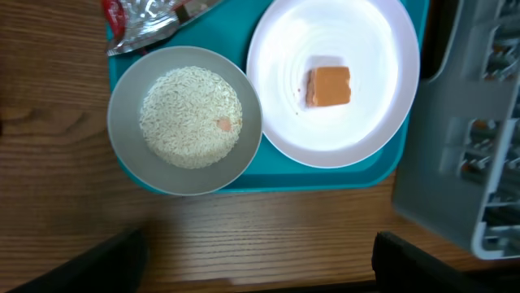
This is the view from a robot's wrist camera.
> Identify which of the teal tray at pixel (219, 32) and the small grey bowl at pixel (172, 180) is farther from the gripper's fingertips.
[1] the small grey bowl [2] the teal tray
[2] the teal tray
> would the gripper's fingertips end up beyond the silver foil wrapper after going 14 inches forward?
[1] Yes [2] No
[1] Yes
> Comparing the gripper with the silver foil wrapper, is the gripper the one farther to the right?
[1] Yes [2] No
[1] Yes
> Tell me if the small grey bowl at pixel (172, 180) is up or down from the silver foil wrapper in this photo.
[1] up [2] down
[2] down
